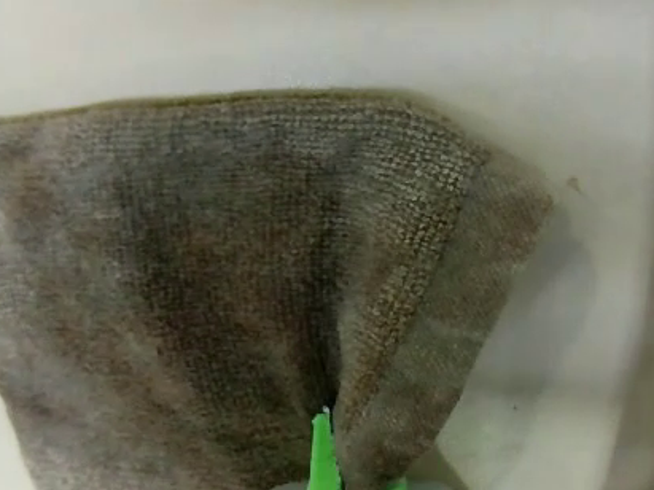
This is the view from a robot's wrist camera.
I'd like the distance from the camera to the brown cloth located at 194,299. Tell me briefly. -> Depth: 132 mm.
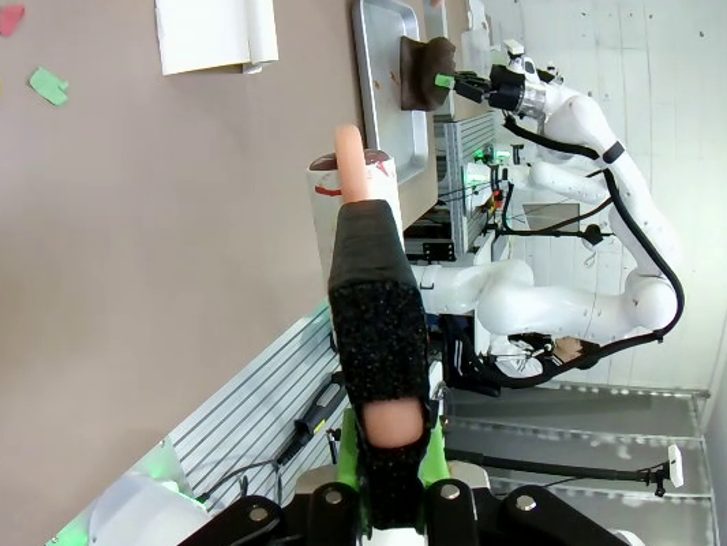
I'd like the distance from the camera to the scraps located at 10,21. Tell me briefly. -> Depth: 264 mm.
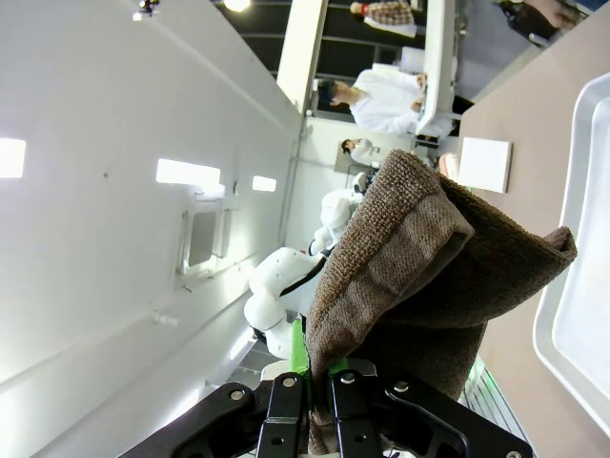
I'd like the distance from the camera to the thick brown towel located at 410,259. Tell me briefly. -> Depth: 95 mm.
